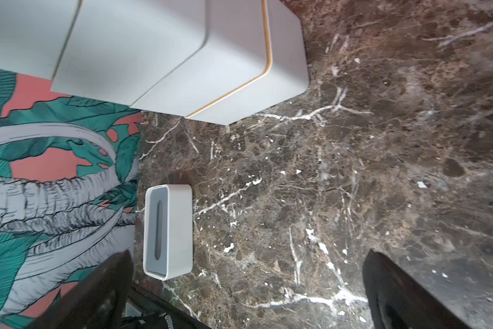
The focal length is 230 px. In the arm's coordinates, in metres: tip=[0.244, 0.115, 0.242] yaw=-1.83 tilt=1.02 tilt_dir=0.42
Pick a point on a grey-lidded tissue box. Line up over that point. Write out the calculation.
Grey-lidded tissue box: pixel (168, 219)
Spot straight below the gripper: (401, 223)
Error right in the image ≈ -0.414 m
Error up in the image ≈ -0.017 m
Image right, in the arm's axes = (cos(yaw), sin(yaw)) = (cos(-1.83), sin(-1.83)) = (-0.256, -0.967)
Image up, in the arm's axes = (-sin(yaw), cos(yaw)) = (0.967, -0.256)
Move = error right × image right + error up × image up = -0.414 × (-0.256, -0.967) + (-0.017) × (0.967, -0.256) = (0.090, 0.405) m
New position = tip + move = (0.244, 0.115) + (0.090, 0.405) = (0.334, 0.520) m
Distance to move = √(0.090² + 0.405²) = 0.415 m
Lined up before the move (within 0.02 m)? 0.415 ≥ 0.02, so no
